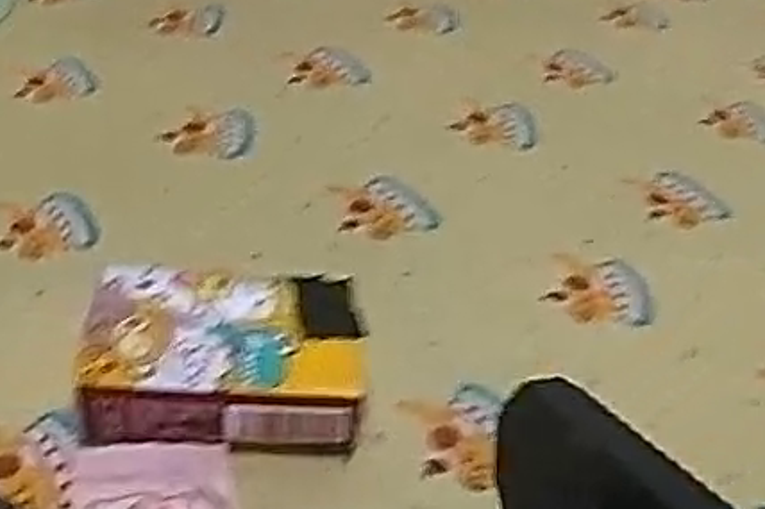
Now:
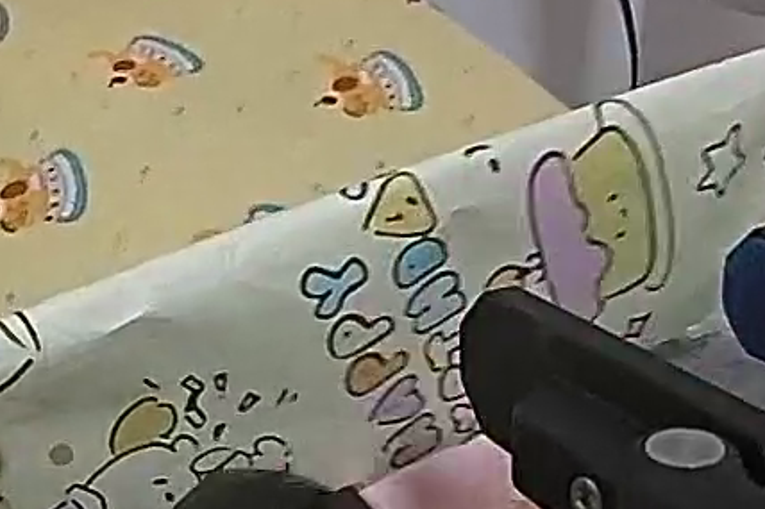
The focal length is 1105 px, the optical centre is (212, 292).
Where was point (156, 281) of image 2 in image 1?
out of view
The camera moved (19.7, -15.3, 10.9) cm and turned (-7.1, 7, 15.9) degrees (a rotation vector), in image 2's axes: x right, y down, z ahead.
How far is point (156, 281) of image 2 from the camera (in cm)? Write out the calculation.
Same point in image 1: out of view, so can't triangulate
Depth by eye ≈ 16.8 cm
